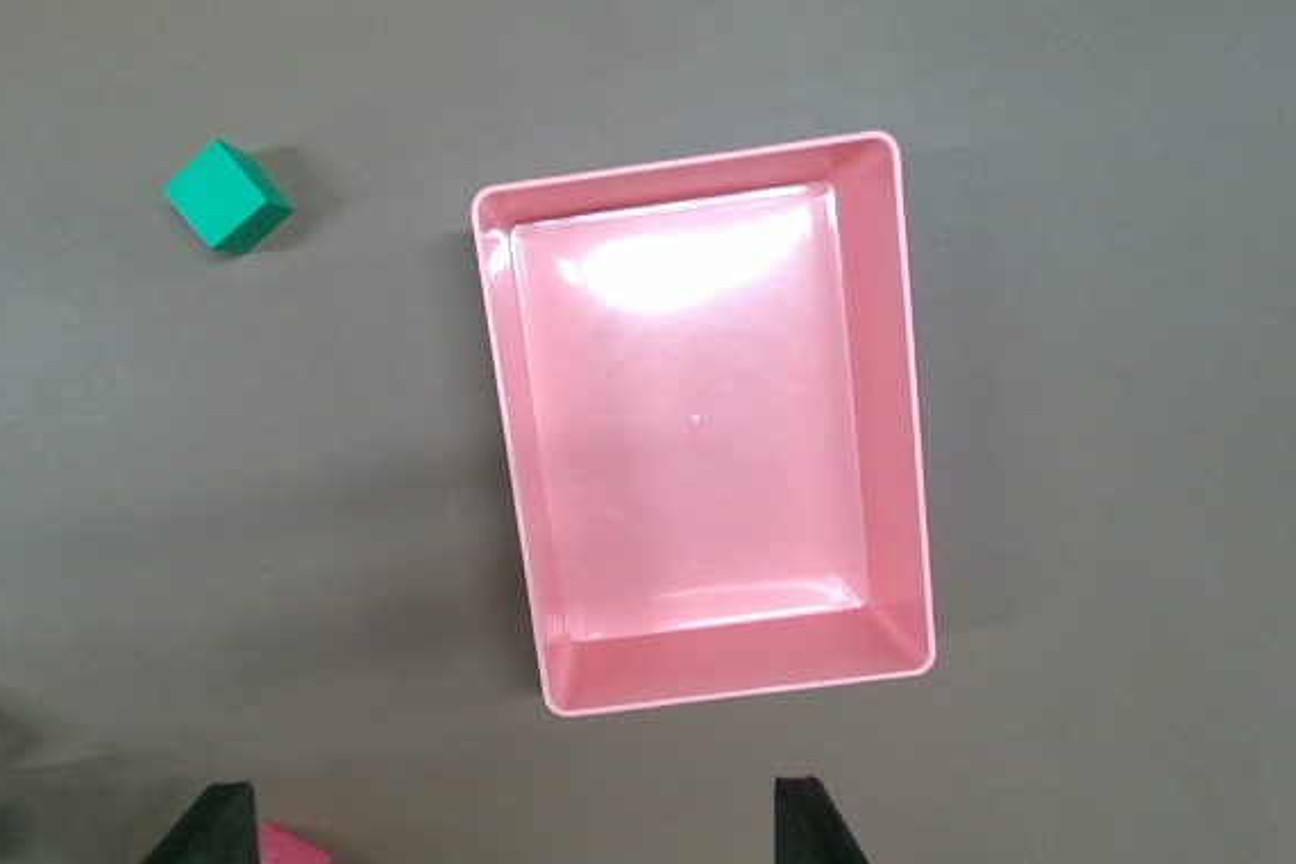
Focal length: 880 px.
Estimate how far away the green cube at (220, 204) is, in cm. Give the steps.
Physical size ≈ 5.6 cm
Opposite edges: (194, 228), (260, 169)
Apparent size = √((260 - 194)² + (228 - 169)²) = 89 px
Distance from the camera = focal length × physical size / apparent size = 880 × 5.6 / 89 = 55.4 cm
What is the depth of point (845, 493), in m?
0.615
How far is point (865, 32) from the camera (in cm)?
56.3
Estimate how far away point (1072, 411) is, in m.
0.600
